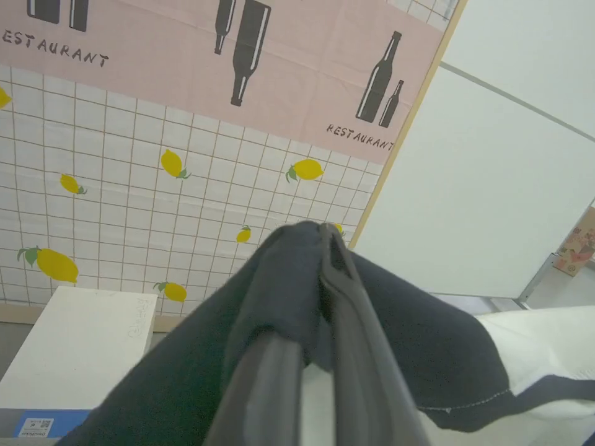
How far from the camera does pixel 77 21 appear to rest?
0.460 meters

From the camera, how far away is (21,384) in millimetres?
516

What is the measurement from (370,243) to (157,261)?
69.5cm

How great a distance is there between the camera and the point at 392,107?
657mm

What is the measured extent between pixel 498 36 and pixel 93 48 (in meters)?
0.951

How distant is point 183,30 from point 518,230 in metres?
1.377

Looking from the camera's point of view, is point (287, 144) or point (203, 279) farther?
point (203, 279)

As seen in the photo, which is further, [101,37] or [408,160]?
[408,160]

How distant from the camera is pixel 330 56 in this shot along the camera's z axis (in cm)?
57.4

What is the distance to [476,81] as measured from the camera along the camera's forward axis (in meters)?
0.840

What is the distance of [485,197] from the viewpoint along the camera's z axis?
3.569 ft

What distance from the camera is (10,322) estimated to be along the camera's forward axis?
2.392ft

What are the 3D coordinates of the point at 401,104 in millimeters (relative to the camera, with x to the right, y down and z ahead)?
(231, -266, 659)

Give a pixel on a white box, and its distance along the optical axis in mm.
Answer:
(75, 352), 592 mm

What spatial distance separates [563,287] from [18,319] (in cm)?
317.4

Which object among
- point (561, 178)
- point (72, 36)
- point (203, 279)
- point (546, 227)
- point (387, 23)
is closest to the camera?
point (72, 36)

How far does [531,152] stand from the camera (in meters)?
1.024

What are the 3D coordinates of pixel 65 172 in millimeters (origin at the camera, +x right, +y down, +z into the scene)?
(-446, -97, 574)
